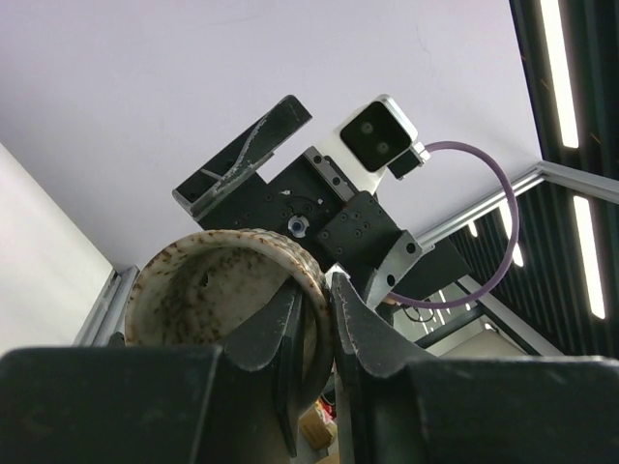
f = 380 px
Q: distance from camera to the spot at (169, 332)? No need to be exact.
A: 15 centimeters.
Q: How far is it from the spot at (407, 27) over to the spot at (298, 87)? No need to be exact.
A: 24 centimeters.
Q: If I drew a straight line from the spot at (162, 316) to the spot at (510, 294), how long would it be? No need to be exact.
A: 485 centimeters.
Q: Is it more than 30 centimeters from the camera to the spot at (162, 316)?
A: No.
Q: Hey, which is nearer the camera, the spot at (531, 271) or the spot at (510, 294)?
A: The spot at (531, 271).
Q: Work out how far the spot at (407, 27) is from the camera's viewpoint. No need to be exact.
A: 71 centimeters.
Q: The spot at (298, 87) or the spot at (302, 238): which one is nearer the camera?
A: The spot at (302, 238).
